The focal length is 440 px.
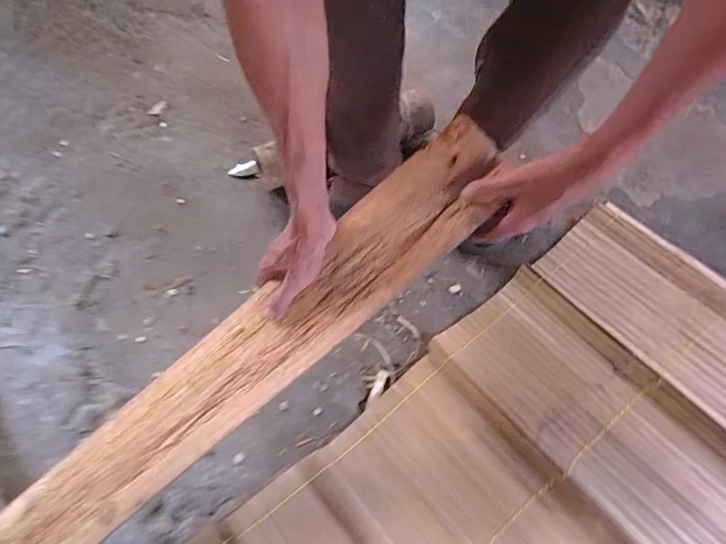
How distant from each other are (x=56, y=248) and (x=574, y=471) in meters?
0.949

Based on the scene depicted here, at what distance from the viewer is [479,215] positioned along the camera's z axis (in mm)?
506

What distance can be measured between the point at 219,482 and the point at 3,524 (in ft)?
0.908

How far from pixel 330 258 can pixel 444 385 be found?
0.313 meters

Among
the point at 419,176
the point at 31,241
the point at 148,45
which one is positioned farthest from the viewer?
the point at 148,45

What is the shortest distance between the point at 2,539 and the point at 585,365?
860mm

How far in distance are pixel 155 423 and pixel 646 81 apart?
60.0 centimetres

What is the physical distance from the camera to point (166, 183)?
845mm

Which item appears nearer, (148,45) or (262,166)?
(262,166)

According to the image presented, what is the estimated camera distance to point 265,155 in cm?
80.1

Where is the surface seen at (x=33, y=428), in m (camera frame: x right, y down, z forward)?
(-0.543, 0.258, 0.658)

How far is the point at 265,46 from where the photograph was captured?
354 mm

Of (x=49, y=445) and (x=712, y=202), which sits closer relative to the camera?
(x=49, y=445)

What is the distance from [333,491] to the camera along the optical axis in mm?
617

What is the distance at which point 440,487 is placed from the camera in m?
0.633

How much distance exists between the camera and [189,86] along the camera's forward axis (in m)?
0.966

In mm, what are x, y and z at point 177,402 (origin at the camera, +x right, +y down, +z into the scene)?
(-232, 164, 517)

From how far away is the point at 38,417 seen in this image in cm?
66.4

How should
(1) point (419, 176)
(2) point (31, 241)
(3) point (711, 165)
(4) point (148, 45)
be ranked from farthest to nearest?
(4) point (148, 45) > (3) point (711, 165) > (2) point (31, 241) > (1) point (419, 176)

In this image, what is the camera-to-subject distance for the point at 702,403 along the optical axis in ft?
2.283

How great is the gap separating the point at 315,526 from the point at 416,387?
255 mm

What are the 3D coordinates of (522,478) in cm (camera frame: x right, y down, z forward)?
(22.7, 30.1, 63.0)
